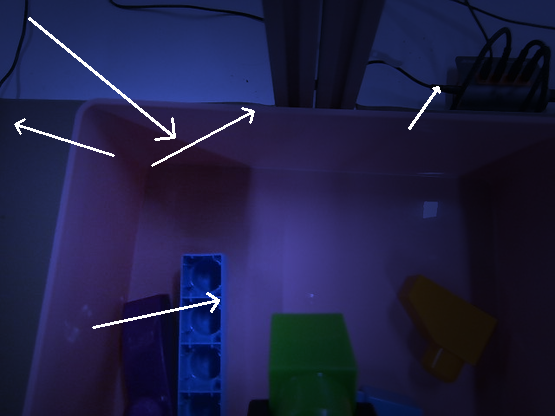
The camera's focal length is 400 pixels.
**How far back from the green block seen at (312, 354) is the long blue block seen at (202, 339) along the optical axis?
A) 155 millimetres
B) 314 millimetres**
A

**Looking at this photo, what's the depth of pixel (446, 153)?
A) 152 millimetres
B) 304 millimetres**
B

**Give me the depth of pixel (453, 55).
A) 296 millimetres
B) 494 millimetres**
B

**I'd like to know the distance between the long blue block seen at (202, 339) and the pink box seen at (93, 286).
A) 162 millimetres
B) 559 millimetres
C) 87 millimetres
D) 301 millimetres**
C

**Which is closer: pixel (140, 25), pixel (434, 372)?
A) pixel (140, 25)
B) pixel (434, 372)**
B

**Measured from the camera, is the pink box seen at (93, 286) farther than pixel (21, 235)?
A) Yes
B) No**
B

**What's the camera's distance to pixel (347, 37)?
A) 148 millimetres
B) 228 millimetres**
B

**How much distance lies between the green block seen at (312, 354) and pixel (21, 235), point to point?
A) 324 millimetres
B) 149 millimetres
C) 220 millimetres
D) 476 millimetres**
A

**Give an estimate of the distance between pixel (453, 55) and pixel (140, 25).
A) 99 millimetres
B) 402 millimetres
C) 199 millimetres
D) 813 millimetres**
B

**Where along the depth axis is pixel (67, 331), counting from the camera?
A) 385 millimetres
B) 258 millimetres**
B

